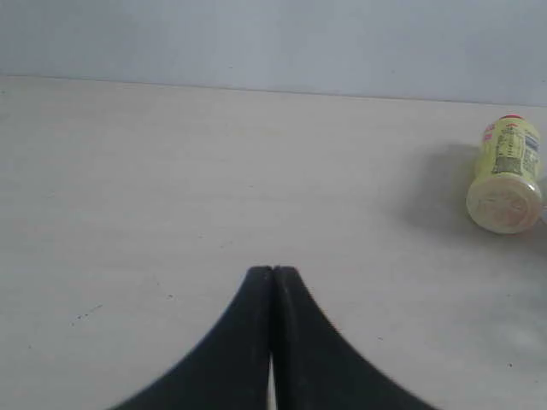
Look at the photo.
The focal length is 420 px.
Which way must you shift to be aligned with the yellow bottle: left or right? right
